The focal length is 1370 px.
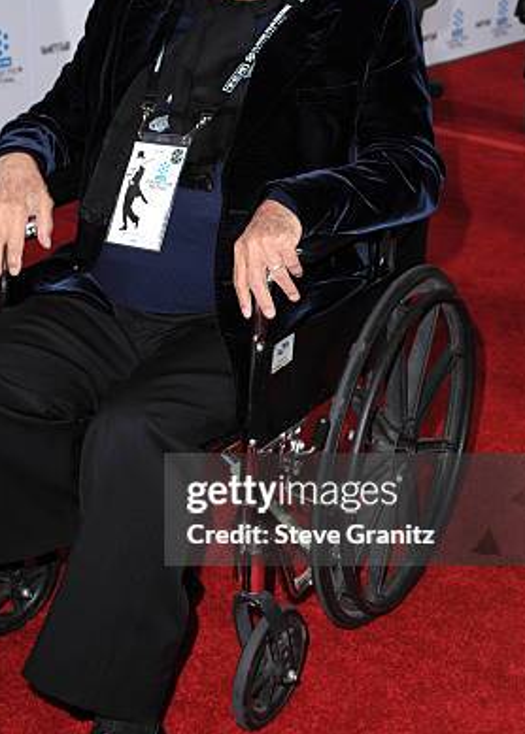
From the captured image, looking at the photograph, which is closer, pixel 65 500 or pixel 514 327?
pixel 65 500

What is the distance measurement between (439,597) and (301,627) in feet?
1.48

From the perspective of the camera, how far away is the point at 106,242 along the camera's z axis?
2287 mm

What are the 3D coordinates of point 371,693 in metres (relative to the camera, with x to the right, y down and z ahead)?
(0.19, 0.56, 2.37)

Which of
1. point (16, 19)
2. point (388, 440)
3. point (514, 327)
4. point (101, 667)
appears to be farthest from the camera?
point (16, 19)

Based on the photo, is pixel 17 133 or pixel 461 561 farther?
pixel 461 561

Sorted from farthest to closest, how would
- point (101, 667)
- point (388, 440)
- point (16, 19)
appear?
point (16, 19), point (388, 440), point (101, 667)

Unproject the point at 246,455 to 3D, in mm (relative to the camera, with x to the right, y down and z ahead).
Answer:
(-24, 133, 2065)

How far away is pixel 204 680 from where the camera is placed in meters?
2.39

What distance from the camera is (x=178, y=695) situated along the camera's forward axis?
2.34 meters

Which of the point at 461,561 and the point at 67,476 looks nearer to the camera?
the point at 67,476

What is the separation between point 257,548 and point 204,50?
0.85 m

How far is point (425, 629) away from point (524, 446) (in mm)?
760

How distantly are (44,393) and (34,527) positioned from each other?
23cm

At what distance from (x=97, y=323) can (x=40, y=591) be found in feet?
1.79

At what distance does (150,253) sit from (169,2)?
482 mm

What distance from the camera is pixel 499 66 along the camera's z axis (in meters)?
6.70

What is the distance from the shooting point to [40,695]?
6.64ft

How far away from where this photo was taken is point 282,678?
2254 millimetres

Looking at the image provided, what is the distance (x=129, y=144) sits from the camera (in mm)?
2314

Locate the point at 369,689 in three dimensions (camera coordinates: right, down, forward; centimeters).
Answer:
(18, 55, 238)

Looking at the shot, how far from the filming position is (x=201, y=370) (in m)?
2.12

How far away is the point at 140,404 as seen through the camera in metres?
2.02
